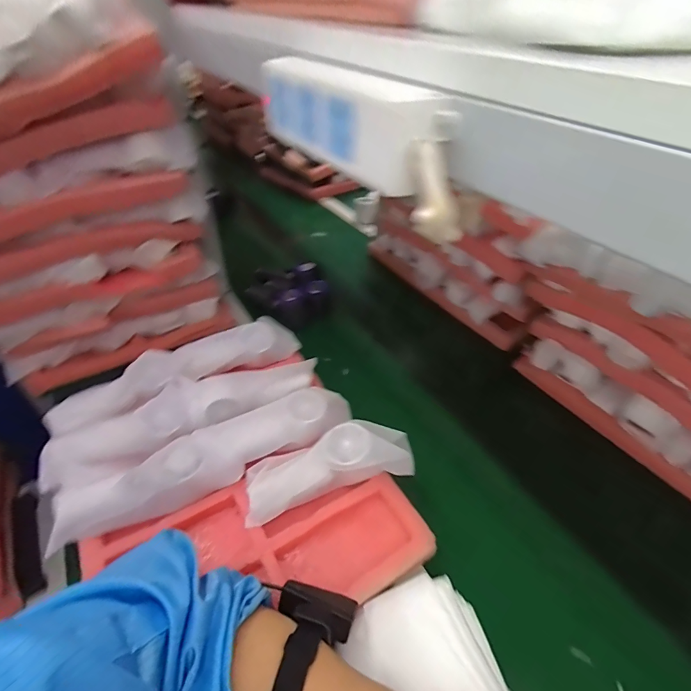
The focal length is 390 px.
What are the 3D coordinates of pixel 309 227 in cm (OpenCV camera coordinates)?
(-13.7, -44.8, 148.9)

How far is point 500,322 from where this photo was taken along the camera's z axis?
0.735 m

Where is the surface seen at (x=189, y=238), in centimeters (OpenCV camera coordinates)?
(-26.1, -17.9, 65.6)

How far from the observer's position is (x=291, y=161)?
137.7 cm

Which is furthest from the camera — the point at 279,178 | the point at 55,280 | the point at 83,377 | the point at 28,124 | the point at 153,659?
the point at 279,178

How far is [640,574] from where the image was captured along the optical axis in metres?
0.570

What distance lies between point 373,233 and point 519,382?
573mm

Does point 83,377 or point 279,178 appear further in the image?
point 279,178

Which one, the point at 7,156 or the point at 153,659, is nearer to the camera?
the point at 153,659

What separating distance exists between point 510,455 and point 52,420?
0.711 m

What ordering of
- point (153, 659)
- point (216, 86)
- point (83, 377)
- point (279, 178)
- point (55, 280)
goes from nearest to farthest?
point (153, 659), point (55, 280), point (83, 377), point (279, 178), point (216, 86)

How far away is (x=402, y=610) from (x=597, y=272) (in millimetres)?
456

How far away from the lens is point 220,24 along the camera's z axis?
29.98 inches

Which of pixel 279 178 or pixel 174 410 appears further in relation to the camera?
pixel 279 178

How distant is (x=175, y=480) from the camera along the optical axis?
0.434 metres

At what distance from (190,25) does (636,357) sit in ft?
3.012

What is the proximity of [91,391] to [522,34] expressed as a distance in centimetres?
58.7

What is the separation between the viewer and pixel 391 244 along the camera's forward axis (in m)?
0.929

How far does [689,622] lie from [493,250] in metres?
0.582

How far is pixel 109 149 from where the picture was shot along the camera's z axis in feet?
1.721

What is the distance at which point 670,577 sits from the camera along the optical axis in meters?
0.547

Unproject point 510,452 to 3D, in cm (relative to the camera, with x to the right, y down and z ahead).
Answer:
(29.9, 19.2, 70.7)

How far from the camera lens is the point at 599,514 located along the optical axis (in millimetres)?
624
